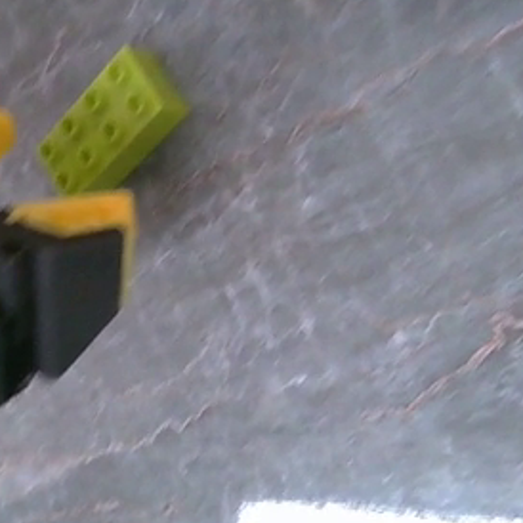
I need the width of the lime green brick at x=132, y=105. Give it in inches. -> Around 1.4in, I'd say.
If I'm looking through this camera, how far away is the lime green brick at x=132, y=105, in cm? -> Looks like 29.3cm.
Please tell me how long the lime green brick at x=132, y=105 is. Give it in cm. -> It's 6.6cm long.
